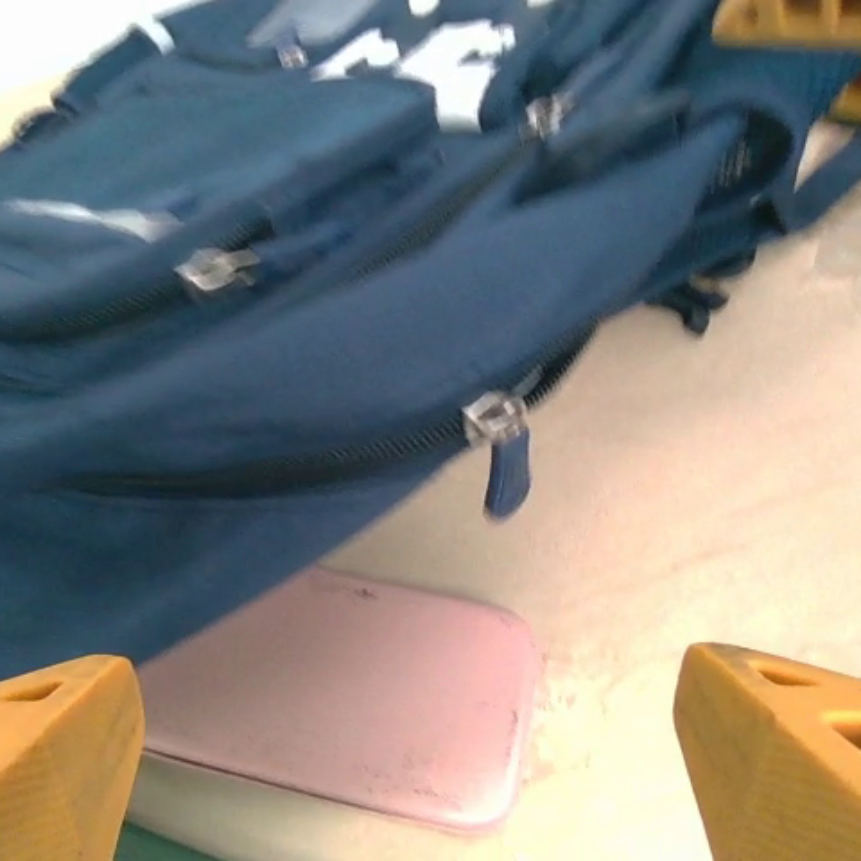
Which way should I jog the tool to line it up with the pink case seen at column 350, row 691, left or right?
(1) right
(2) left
2
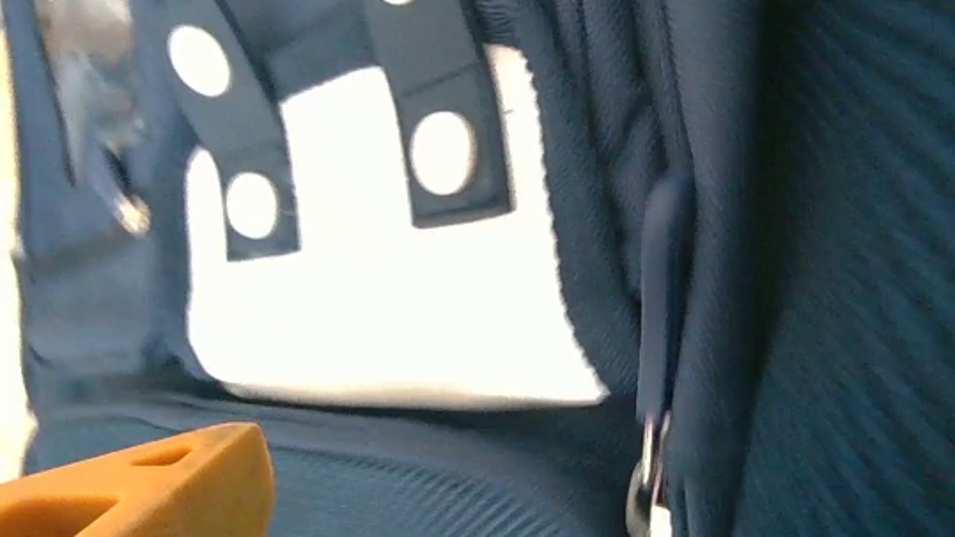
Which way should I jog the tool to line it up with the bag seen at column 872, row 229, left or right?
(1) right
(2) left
1
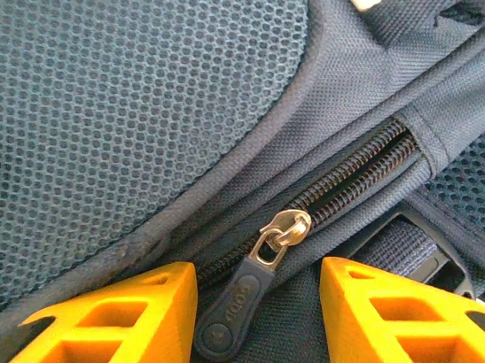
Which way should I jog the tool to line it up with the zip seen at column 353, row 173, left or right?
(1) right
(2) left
1
